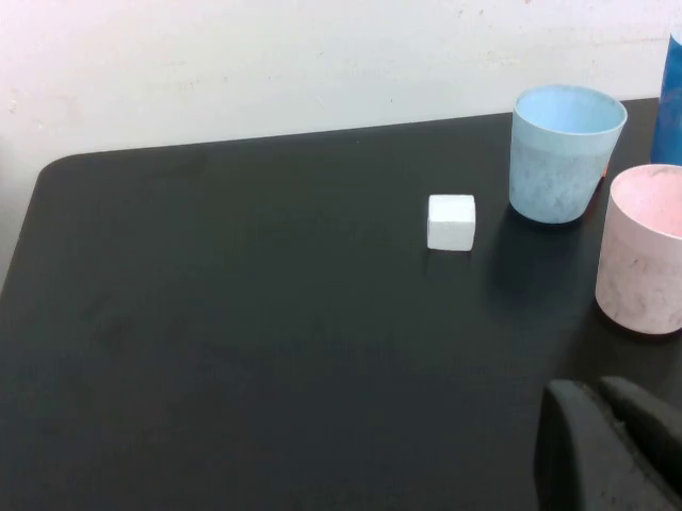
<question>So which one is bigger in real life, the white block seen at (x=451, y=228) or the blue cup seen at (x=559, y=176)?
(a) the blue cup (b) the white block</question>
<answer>a</answer>
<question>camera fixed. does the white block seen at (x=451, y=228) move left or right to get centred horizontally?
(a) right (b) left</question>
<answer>b</answer>
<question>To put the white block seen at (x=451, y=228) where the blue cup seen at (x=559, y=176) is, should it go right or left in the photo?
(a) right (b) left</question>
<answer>a</answer>
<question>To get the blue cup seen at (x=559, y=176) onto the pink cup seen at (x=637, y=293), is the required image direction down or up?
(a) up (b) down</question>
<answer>b</answer>
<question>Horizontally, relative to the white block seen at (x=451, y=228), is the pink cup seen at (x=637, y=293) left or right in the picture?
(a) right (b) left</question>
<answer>a</answer>
